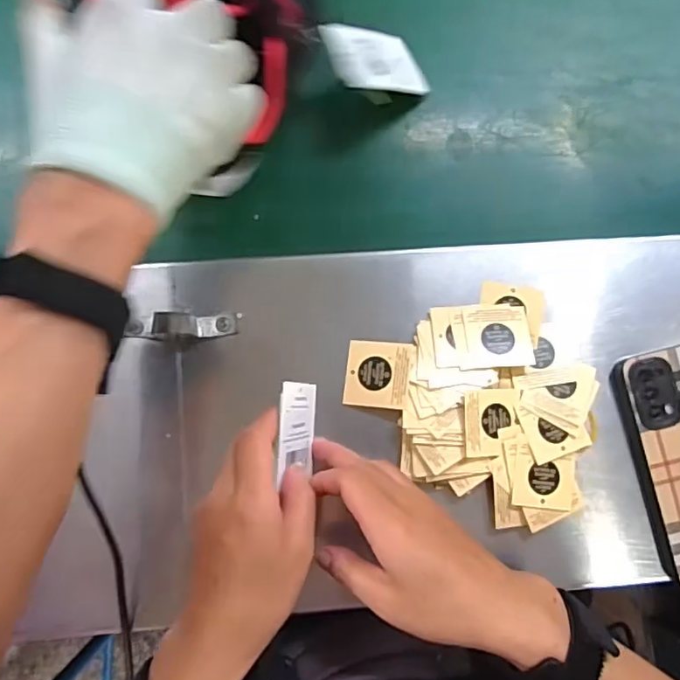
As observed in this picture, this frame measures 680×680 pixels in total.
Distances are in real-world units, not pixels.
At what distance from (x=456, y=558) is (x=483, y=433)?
0.099m

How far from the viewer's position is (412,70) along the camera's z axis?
44.2cm

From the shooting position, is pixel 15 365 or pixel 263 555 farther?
pixel 263 555

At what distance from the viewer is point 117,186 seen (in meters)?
0.288

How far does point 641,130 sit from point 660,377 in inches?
7.84

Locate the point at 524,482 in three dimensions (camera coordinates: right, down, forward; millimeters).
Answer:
(123, 95, 368)

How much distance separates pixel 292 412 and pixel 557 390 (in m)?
0.181

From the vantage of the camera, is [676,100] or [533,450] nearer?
[533,450]

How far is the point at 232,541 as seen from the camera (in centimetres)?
29.0

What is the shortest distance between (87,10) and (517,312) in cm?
29.7

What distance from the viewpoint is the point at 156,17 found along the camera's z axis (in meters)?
0.298

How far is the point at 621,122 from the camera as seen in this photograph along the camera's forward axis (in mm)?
443

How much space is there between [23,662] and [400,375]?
102.0cm

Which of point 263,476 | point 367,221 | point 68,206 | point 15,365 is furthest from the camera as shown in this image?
point 367,221

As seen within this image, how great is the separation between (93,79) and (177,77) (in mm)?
38

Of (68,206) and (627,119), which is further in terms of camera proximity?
(627,119)

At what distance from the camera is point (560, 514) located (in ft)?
1.214

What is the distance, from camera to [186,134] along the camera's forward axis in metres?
0.303

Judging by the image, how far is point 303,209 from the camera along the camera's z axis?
1.421ft

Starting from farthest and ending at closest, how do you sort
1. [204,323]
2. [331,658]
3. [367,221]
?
[367,221] → [204,323] → [331,658]

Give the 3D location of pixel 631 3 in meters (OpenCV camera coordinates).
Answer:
(0.241, -0.276, 0.476)

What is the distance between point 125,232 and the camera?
11.37 inches

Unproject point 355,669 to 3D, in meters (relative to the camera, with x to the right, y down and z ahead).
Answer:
(0.010, 0.202, 0.340)
